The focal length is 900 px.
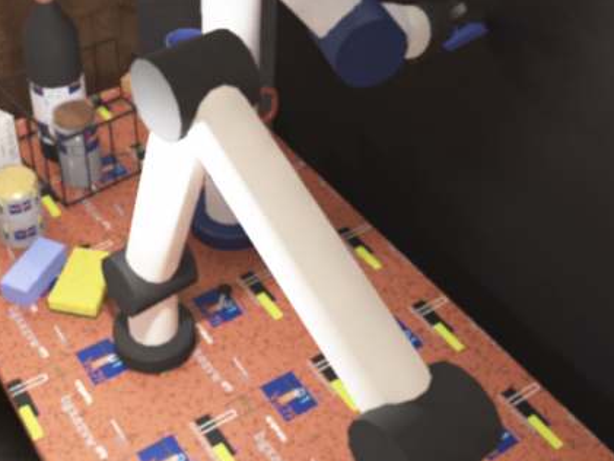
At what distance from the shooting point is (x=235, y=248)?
4.550 ft

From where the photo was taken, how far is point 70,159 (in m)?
1.430

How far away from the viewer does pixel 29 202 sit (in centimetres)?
131.9

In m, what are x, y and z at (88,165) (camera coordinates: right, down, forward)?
(-0.348, -0.103, 1.419)

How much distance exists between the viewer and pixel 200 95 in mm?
812

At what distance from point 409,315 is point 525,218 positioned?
0.271 m

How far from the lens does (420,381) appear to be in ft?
2.449

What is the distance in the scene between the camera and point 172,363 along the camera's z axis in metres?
1.216

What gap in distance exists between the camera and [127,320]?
1240 millimetres

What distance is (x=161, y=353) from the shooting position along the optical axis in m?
1.203

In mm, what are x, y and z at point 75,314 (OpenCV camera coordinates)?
(-329, 118, 1281)

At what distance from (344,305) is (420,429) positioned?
0.378ft

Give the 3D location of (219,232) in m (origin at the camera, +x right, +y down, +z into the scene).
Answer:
(-0.134, 0.003, 1.373)

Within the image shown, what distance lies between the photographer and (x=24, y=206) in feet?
4.317
